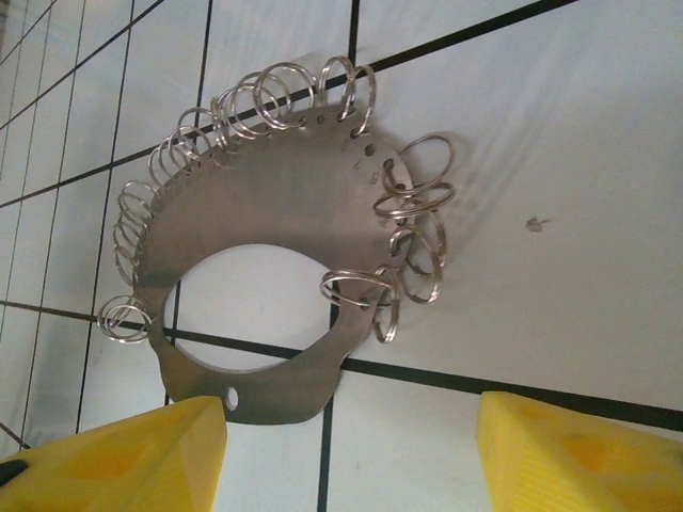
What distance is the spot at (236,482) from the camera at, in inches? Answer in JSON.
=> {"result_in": 6.3}
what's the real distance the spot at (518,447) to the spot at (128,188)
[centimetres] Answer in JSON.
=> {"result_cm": 25.4}
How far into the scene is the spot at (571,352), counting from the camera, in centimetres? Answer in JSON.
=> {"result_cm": 9.6}
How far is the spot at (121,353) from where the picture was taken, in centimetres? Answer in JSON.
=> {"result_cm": 23.4}
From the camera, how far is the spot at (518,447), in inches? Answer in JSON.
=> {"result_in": 2.9}
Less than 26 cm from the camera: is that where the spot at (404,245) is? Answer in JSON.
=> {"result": true}
